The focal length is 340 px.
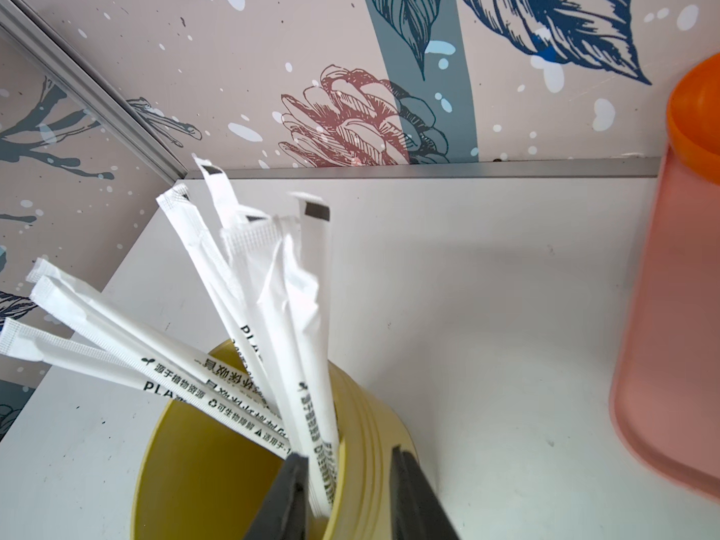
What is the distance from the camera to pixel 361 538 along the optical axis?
137 millimetres

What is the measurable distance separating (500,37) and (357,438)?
0.34 meters

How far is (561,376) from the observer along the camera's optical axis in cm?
25.2

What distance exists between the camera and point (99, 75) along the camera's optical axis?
1.903ft

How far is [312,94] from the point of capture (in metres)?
0.44

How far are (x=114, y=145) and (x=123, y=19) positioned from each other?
25.5cm

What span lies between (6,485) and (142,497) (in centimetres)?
50.9

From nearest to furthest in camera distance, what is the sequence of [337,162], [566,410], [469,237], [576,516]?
[576,516] → [566,410] → [469,237] → [337,162]

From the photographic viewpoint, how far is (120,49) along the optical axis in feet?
1.67

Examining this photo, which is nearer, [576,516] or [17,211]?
[576,516]

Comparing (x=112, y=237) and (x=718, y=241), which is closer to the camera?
(x=718, y=241)

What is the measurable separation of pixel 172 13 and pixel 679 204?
22.23 inches

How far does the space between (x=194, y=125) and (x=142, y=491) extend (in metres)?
0.58

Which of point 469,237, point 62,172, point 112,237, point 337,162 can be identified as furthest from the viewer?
point 112,237

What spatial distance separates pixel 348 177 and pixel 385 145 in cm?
6.5

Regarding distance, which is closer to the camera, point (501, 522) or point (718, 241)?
point (501, 522)

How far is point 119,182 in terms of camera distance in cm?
65.8

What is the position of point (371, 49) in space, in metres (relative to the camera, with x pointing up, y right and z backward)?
(0.218, 0.012, -0.366)

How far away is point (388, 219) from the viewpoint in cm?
39.4

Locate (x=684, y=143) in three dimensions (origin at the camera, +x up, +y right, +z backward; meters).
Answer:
(0.080, 0.219, -0.242)

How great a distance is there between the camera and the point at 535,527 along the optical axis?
0.713ft

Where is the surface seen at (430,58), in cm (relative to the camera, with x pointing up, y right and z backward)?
(19.8, 7.1, -35.0)

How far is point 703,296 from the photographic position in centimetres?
23.9
